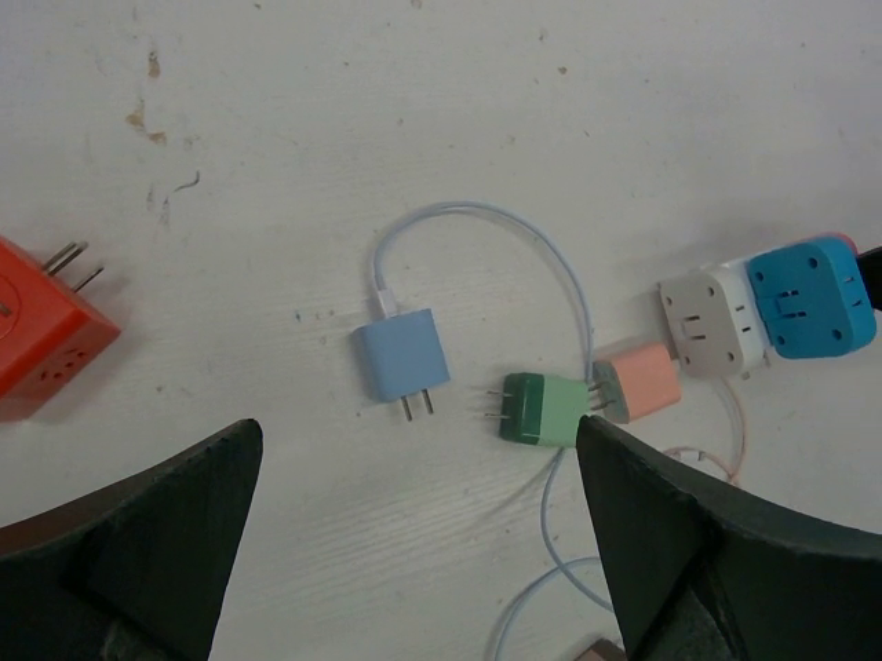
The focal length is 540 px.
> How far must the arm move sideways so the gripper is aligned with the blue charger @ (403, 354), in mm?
16 millimeters left
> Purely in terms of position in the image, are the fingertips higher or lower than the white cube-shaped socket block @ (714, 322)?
lower
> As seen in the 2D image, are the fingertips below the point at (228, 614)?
no
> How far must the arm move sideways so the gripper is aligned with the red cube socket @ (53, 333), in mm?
146 millimeters left
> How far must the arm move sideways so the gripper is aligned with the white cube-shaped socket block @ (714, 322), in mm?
167 millimeters right
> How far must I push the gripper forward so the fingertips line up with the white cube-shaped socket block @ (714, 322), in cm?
13.6 centimeters
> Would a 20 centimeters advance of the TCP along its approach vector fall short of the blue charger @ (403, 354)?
no
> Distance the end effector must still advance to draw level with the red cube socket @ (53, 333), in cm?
5.9 centimeters
